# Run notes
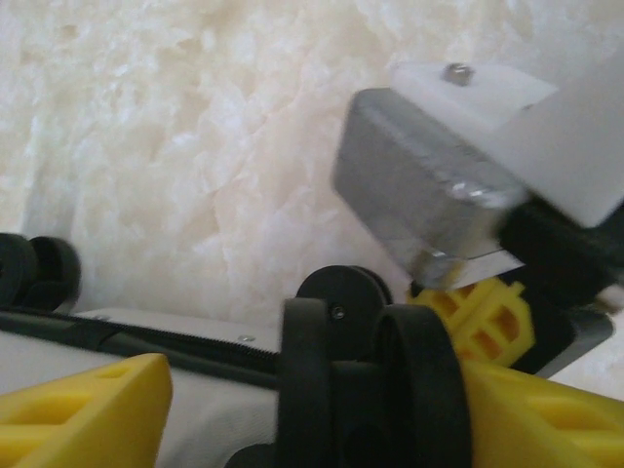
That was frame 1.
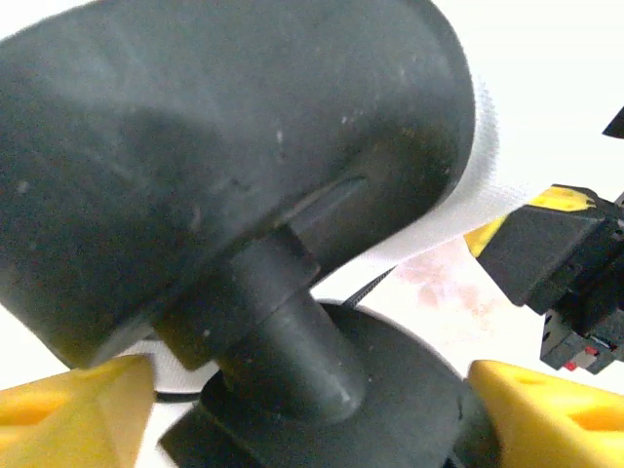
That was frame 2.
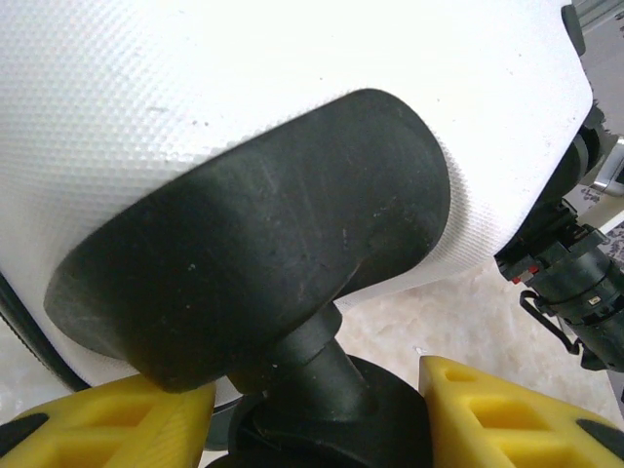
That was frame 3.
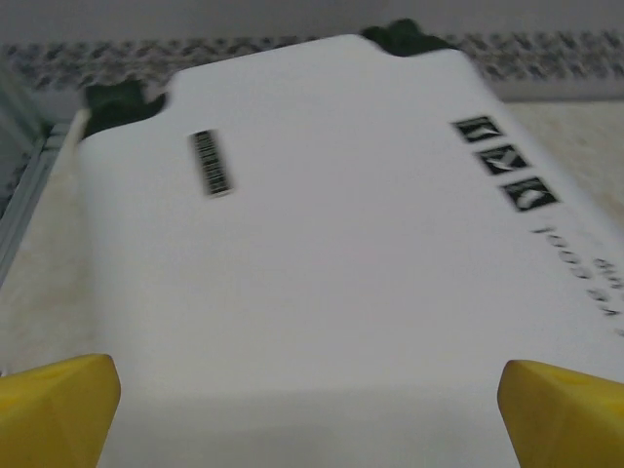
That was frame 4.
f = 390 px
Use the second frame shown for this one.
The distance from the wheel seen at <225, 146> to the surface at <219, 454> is 4.9 cm.
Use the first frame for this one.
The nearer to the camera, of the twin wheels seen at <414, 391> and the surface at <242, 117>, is the twin wheels seen at <414, 391>.
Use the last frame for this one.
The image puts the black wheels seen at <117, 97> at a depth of 29.1 cm.
